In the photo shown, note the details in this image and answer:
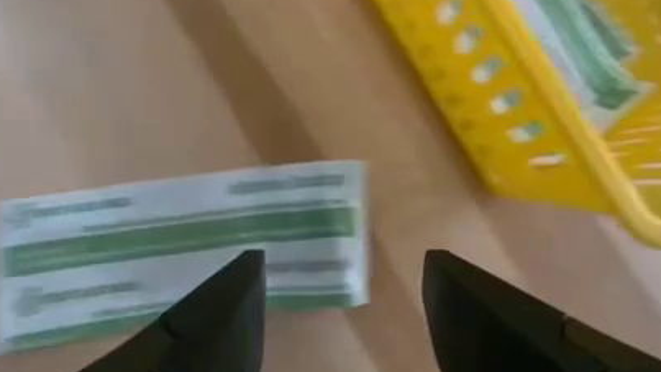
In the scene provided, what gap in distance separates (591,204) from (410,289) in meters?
0.05

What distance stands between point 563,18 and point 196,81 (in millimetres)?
100

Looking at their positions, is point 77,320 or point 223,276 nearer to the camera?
point 223,276

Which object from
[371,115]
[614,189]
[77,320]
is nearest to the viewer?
[614,189]

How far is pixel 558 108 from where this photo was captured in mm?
90

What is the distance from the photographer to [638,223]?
0.08 m

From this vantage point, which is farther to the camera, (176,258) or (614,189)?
(176,258)

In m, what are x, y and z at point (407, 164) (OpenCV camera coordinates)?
(0.020, -0.006, 0.139)

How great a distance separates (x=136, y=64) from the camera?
5.15 inches

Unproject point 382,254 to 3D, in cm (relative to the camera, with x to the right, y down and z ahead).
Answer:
(1.3, 1.7, 13.4)

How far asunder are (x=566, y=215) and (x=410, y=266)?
4.5 cm

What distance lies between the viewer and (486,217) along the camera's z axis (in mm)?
140

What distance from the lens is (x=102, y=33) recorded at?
0.13 metres

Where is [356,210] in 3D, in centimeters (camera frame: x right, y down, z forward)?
(0.6, 0.6, 13.4)

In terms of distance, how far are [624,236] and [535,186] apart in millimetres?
50

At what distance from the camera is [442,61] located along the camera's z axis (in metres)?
0.12

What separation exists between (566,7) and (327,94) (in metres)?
0.07

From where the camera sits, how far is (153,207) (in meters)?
0.12

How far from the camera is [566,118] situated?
0.09m

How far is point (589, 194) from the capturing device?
0.10 m

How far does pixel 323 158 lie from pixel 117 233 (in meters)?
0.05

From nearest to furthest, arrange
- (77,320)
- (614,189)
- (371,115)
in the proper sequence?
(614,189) < (77,320) < (371,115)

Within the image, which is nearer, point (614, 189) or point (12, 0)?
point (614, 189)
